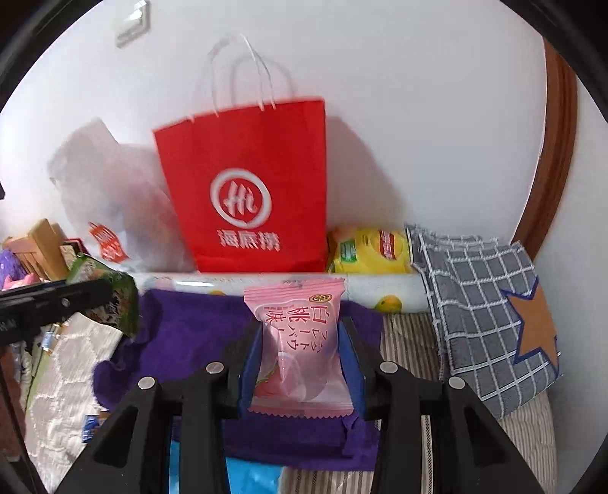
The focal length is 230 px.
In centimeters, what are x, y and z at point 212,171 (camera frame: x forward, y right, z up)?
(26.7, -11.2, 11.8)

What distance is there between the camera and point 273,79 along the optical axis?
0.26 m

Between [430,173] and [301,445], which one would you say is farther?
[430,173]

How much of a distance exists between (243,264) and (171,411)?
0.31m

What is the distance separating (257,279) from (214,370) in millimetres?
253

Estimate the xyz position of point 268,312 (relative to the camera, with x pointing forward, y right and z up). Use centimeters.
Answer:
(11.4, -1.5, -2.4)

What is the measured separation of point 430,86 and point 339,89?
0.14 metres

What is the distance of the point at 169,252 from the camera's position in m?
0.37

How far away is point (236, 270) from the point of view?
0.37 m

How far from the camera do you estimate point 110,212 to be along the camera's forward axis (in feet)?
0.90

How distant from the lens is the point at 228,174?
0.27 meters

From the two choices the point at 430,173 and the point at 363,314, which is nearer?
the point at 363,314

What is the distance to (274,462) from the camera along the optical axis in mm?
145

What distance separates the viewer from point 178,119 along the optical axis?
30.7 centimetres

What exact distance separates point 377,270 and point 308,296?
0.856 ft

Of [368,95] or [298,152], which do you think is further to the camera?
[368,95]

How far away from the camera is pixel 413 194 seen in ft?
1.20

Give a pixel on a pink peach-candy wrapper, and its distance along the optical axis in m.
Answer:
(298, 342), 0.102 m
